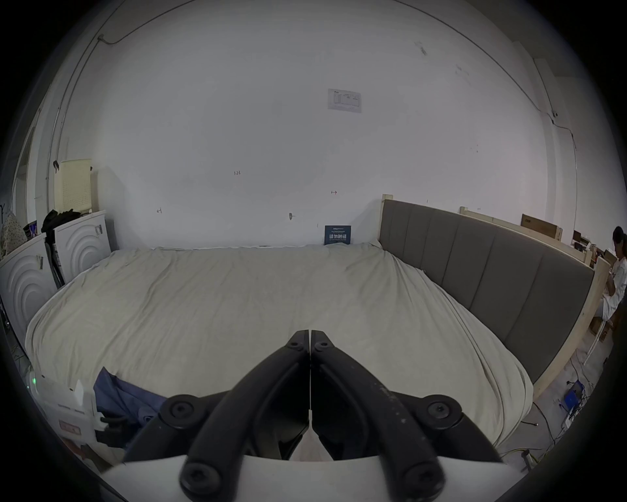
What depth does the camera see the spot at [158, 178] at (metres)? Close to 0.94 metres.
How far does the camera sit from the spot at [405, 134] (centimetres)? Looks like 104 centimetres.
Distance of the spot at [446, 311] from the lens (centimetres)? 46 centimetres from the camera.
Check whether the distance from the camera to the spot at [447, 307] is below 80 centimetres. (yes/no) yes
